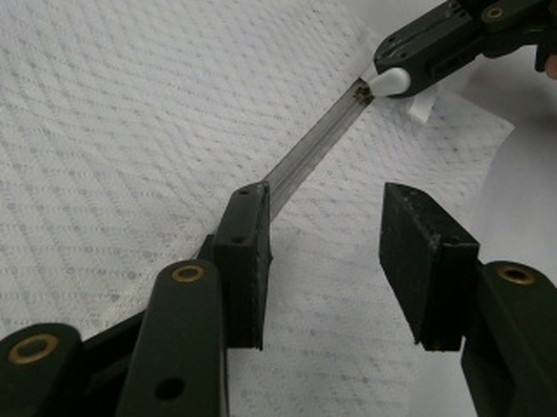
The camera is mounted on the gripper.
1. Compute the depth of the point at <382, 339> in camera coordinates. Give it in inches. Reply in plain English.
In camera coordinates, the point at <382, 339> has a depth of 5.3 inches.
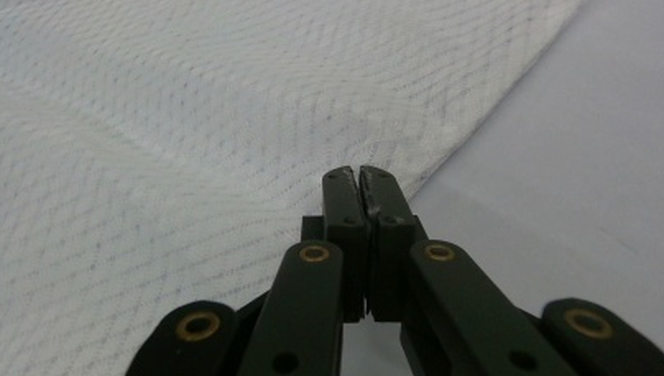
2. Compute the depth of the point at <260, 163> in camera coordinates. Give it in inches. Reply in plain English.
In camera coordinates, the point at <260, 163> has a depth of 5.3 inches.
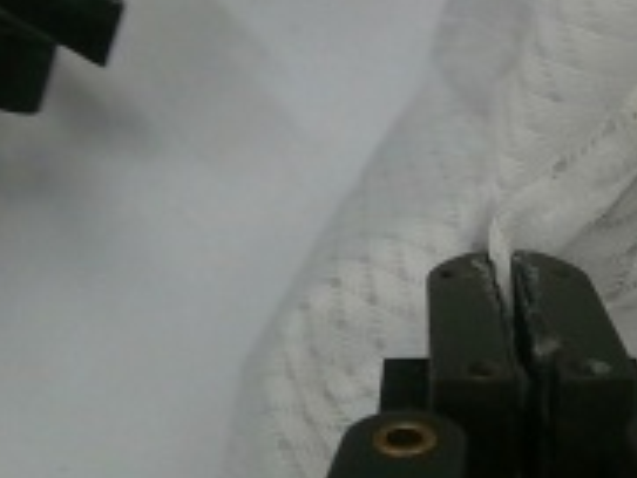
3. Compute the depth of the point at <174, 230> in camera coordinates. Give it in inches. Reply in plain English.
In camera coordinates, the point at <174, 230> has a depth of 10.1 inches.
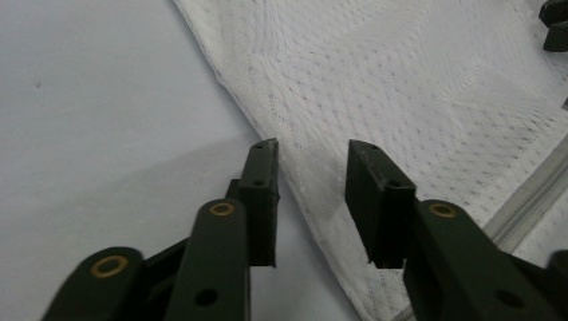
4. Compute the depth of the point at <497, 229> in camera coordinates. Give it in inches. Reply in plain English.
In camera coordinates, the point at <497, 229> has a depth of 6.1 inches.
